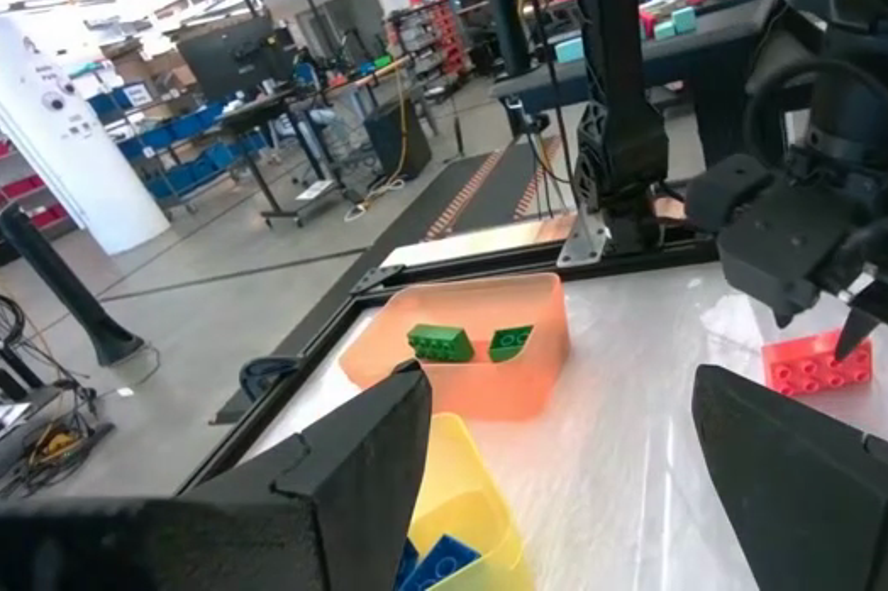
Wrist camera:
**A robot ignoring depth compares the image sizes of the green block at column 439, row 344 and the blue block at column 448, row 556. Would it overestimate or underestimate the true size of the blue block at column 448, row 556 relative to the green block at column 439, row 344?
(a) underestimate
(b) overestimate**
b

**Using a camera frame where z increases straight out from the lens, is the z value of the green block at column 439, row 344 smaller than that of the blue block at column 448, row 556?
(a) no
(b) yes**
a

